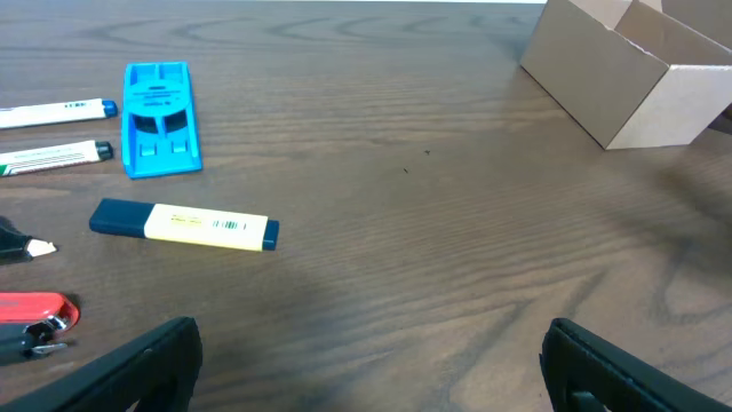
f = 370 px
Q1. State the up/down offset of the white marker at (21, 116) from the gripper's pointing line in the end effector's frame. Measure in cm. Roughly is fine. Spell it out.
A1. one centimetre up

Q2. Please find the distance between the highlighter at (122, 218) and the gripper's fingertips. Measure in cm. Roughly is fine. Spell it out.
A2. twenty-one centimetres

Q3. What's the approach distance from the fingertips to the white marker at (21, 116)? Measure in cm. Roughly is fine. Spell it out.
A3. twenty-two centimetres

